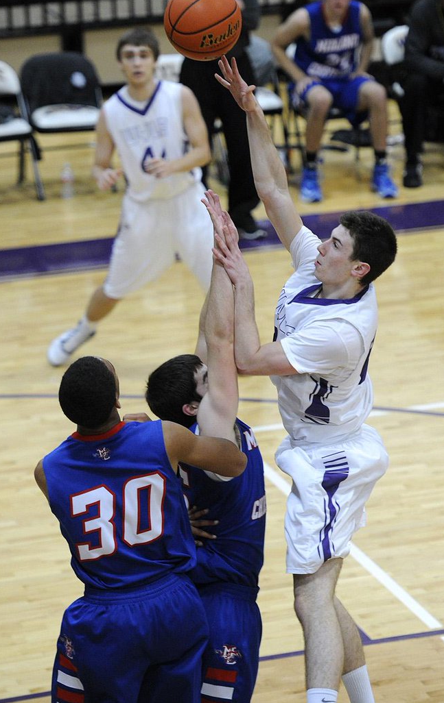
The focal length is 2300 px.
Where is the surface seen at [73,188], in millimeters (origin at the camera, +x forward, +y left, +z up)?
(22948, 1484, 1624)

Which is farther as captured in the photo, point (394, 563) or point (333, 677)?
point (394, 563)

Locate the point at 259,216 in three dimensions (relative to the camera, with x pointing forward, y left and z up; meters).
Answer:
(20.78, -0.33, 1.22)

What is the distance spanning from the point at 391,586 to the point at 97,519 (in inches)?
148

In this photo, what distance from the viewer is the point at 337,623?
695 centimetres

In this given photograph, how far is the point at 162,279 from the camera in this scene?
17869 mm

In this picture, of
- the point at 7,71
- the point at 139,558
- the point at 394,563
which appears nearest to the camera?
the point at 139,558

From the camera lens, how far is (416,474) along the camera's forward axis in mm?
11528

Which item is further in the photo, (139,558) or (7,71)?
(7,71)

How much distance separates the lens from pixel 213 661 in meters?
6.44

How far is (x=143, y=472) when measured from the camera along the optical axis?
6100 millimetres

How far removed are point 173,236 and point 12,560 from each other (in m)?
3.77

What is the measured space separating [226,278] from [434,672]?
7.49 ft

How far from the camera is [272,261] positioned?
59.8ft

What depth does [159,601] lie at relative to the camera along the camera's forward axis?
20.1ft

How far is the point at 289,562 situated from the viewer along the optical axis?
7.11m

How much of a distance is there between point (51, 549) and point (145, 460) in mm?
4385

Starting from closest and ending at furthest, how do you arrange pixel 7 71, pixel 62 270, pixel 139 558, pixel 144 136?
pixel 139 558 < pixel 144 136 < pixel 62 270 < pixel 7 71

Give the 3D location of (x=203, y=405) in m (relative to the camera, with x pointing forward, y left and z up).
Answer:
(6.53, 0.05, -0.15)

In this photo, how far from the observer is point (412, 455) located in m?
12.0

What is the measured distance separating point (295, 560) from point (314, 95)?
14.0 metres

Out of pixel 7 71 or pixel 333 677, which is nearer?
pixel 333 677

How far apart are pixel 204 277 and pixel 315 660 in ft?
22.9
